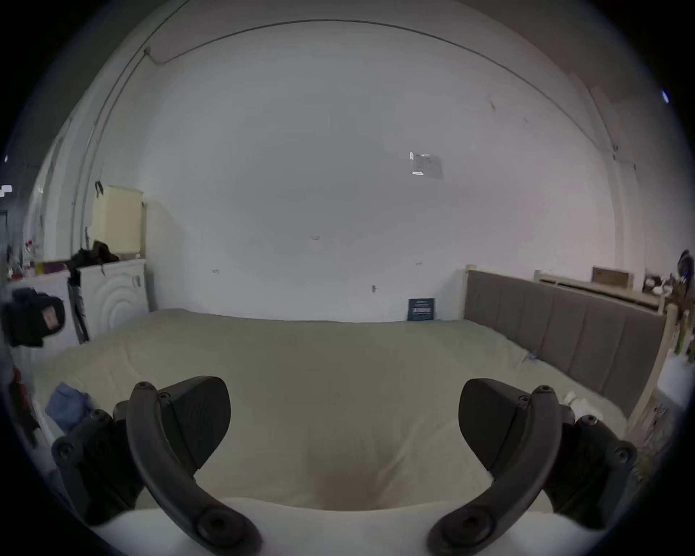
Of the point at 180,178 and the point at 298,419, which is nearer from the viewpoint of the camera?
the point at 298,419

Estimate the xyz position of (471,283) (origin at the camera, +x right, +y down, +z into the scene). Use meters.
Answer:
(0.752, 0.031, 1.105)

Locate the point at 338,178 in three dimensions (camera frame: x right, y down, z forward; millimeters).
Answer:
(-55, -580, 1107)

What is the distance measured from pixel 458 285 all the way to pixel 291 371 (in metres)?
1.13

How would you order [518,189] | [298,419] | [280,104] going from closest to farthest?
1. [298,419]
2. [280,104]
3. [518,189]

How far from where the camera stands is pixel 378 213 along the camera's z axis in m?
1.15

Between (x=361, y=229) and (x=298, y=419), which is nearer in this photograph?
(x=298, y=419)

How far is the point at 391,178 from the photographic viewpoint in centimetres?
112.6

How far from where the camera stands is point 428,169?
1130 millimetres

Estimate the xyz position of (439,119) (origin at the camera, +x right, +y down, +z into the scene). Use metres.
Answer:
(0.650, -1.122, 1.079)

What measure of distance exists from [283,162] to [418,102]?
104.6cm

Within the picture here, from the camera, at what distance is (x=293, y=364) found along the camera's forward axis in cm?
66.2

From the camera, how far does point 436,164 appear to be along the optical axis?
3.699 ft

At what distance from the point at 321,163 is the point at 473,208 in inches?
40.60

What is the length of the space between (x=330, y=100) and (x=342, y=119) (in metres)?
0.19

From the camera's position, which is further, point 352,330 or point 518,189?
point 518,189

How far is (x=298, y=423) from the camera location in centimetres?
39.6

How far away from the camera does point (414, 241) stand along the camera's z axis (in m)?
1.19

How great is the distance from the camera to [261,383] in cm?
52.9

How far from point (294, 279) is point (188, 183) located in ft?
3.35

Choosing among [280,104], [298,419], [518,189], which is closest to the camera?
[298,419]

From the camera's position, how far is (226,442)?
294 mm

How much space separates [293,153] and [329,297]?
2.940 ft
